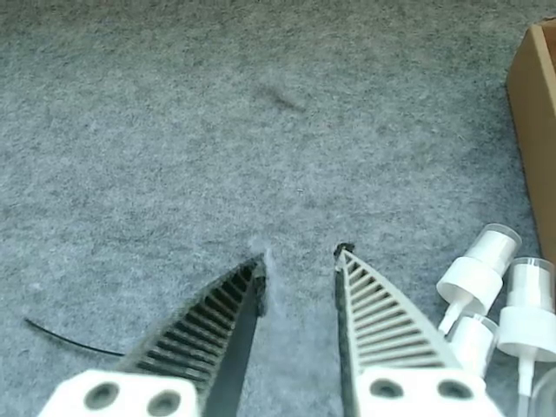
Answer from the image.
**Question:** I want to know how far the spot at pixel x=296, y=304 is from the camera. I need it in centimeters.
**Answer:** Approximately 19.3 centimeters

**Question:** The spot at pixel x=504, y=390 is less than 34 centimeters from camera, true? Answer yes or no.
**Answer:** Yes

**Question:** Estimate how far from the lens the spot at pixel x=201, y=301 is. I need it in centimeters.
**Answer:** Approximately 10.9 centimeters

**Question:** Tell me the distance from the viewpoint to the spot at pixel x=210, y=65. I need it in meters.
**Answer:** Approximately 0.274 meters

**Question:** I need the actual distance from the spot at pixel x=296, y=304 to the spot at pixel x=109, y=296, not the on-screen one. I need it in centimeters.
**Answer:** Approximately 9.7 centimeters

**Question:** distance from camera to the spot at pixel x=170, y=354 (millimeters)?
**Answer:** Approximately 90 millimeters

